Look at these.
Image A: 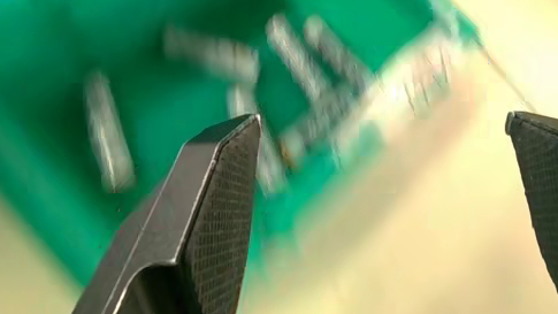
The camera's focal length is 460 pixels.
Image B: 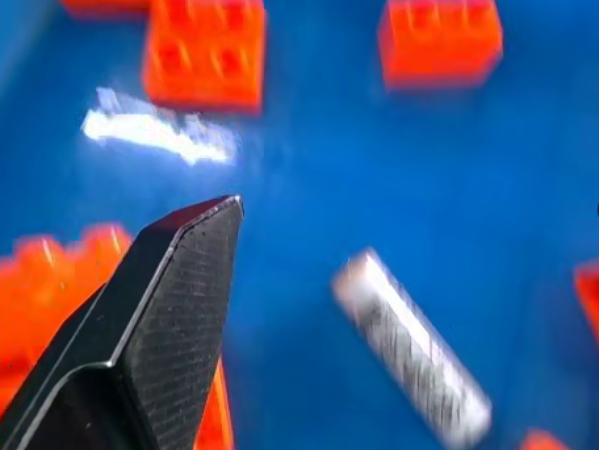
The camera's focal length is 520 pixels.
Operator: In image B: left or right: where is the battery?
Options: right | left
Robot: right
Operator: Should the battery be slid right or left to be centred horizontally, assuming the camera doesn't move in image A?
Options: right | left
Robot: right
